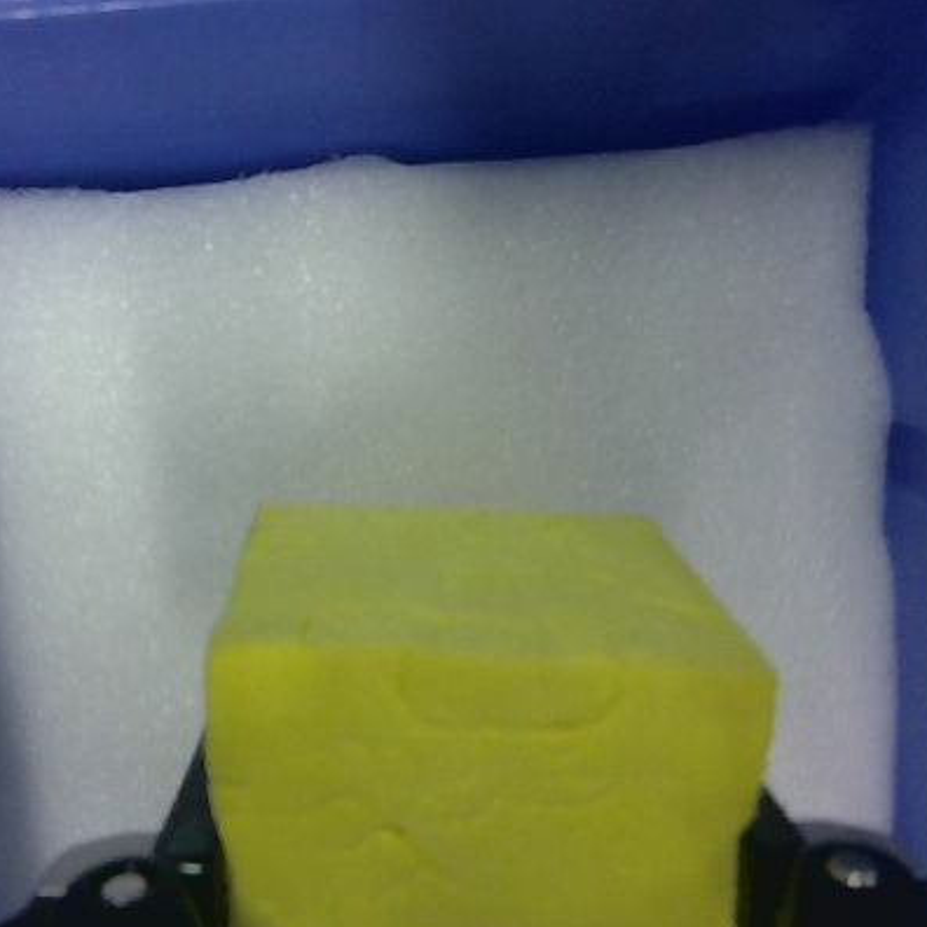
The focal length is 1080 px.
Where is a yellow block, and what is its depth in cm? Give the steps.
Location: (485, 726)
Endpoints: (207, 719), (773, 719)
Apparent size = 773 - 207 = 566 px
Physical size: about 6.6 cm
Distance from the camera = focal length * physical size / apparent size = 1080 * 6.6 / 566 = 12.6 cm
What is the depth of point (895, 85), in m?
0.17
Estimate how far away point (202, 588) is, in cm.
18.7
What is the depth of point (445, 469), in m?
0.19
